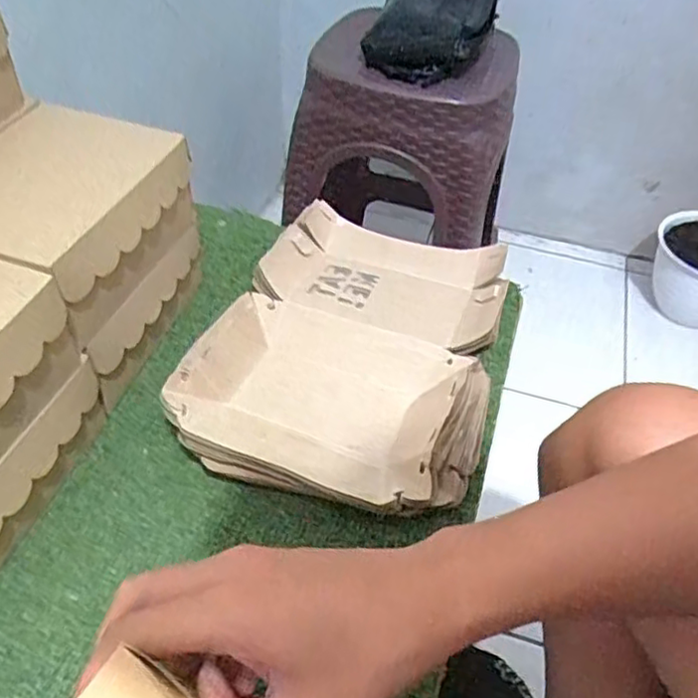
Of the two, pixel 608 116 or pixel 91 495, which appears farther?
pixel 608 116

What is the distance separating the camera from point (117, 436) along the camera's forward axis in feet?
1.631

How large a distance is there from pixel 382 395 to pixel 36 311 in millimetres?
244

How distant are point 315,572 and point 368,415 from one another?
203 mm

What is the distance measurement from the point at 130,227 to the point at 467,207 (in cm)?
61.0

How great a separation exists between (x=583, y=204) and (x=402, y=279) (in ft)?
2.933

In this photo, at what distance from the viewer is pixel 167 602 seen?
288 millimetres

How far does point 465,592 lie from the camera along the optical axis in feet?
0.969

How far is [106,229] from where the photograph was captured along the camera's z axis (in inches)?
16.69

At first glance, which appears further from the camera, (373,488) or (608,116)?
(608,116)

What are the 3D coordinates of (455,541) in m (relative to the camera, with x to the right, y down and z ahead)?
(0.052, 0.093, 0.322)

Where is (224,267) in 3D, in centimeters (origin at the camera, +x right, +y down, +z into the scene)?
(-11.8, -7.7, 63.2)

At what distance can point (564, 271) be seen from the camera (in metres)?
1.357

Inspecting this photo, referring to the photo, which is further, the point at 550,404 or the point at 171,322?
the point at 550,404

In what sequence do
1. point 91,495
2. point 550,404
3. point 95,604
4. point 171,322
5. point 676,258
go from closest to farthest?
point 95,604 < point 91,495 < point 171,322 < point 550,404 < point 676,258

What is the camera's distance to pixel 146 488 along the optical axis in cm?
46.8

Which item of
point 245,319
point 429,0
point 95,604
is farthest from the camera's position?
point 429,0

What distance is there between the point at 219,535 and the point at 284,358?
0.466ft

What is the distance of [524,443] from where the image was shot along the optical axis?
1081mm

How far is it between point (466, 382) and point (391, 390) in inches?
2.32

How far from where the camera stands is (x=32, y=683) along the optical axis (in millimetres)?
381

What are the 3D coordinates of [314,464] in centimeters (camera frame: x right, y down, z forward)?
(-2.2, 7.5, 43.4)

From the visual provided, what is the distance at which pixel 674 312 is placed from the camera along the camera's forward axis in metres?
1.250
